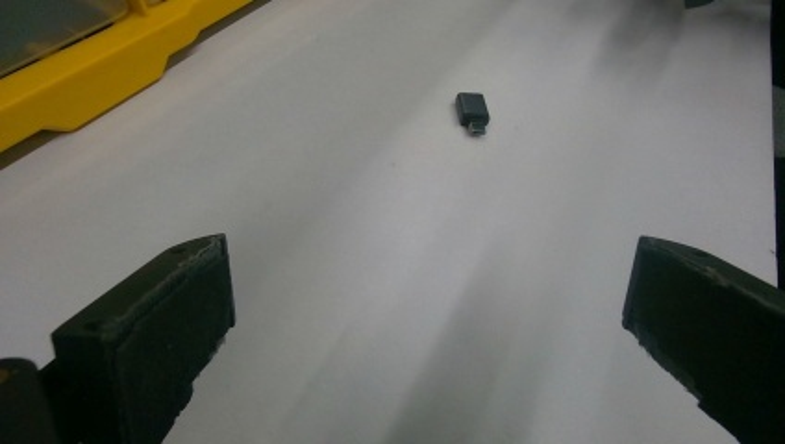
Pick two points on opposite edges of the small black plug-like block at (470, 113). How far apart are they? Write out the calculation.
Actual span ≈ 1.5 cm
Edge pixels: (458, 113), (487, 113)
Span in the image = 487 − 458 = 29 px
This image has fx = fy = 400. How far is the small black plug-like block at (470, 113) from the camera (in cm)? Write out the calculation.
Distance = focal length × actual span / span in the image = 400 × 1.5 / 29 = 20.7 cm
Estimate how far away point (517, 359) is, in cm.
14.5
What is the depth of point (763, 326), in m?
0.062
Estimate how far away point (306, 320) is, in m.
0.144
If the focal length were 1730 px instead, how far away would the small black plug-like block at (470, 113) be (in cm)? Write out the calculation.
Distance = focal length × actual span / span in the image = 1730 × 1.5 / 29 = 89.5 cm
